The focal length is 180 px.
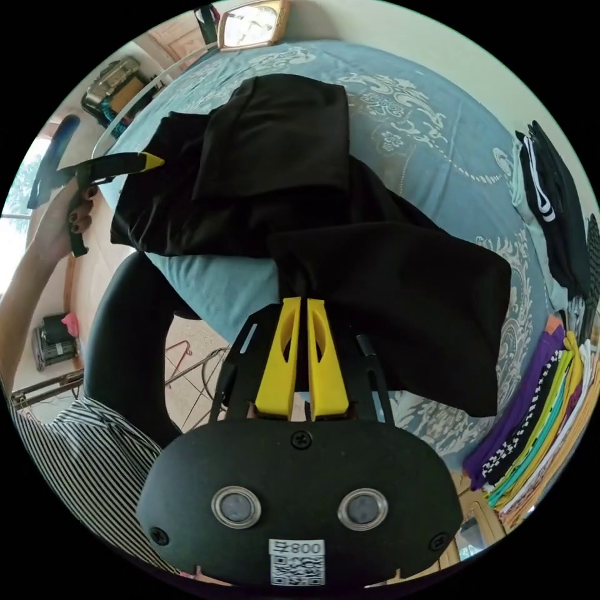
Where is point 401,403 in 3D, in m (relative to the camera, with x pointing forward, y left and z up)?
(0.184, -0.128, -0.126)

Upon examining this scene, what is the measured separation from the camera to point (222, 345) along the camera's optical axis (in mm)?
825

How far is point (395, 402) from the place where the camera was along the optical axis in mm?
185

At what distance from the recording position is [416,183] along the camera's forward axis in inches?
6.69

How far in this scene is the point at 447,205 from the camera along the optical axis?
0.166m

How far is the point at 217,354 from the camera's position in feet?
2.769

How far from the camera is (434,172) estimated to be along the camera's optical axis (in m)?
0.163

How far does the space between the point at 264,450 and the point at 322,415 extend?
0.085 feet

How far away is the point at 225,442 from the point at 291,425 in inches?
0.86

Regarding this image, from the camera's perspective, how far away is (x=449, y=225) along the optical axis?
16.8cm

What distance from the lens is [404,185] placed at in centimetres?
17.3

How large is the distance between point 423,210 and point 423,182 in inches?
1.81

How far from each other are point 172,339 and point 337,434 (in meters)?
1.188

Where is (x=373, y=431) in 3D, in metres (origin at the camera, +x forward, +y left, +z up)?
(0.046, -0.023, -0.041)

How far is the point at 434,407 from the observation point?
180mm

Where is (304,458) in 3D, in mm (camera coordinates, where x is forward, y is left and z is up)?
(40, -1, -44)
